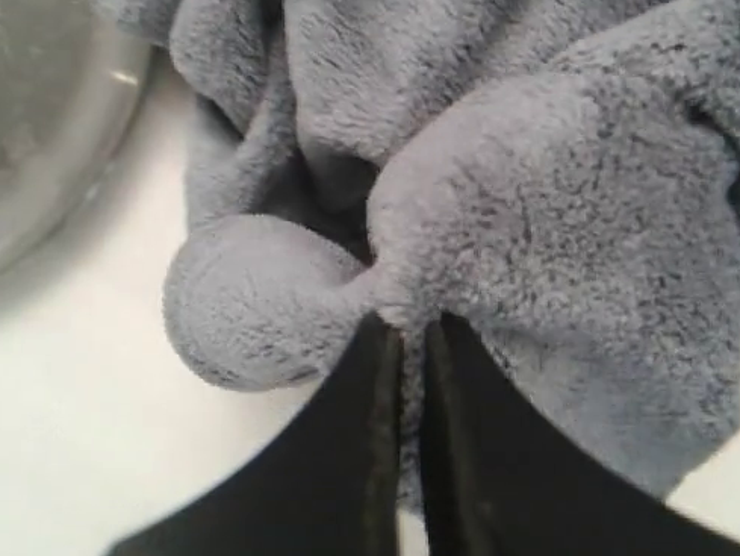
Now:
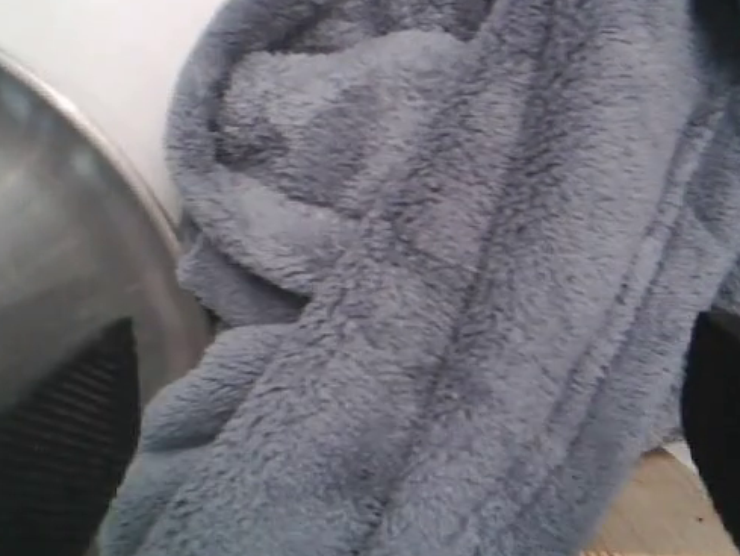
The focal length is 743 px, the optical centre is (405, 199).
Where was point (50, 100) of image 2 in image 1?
out of view
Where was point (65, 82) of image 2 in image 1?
out of view
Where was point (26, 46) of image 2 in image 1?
out of view
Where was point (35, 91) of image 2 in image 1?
out of view
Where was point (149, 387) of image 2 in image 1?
on the gripper
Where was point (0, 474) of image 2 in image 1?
on the gripper
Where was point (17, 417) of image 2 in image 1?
on the gripper
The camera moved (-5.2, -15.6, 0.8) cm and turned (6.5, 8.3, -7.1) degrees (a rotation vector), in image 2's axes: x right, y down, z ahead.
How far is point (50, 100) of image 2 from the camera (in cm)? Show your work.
Same point in image 1: out of view, so can't triangulate
Estimated depth: about 21.4 cm
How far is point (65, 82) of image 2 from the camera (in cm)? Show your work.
Same point in image 1: out of view, so can't triangulate
Estimated depth: about 21.9 cm
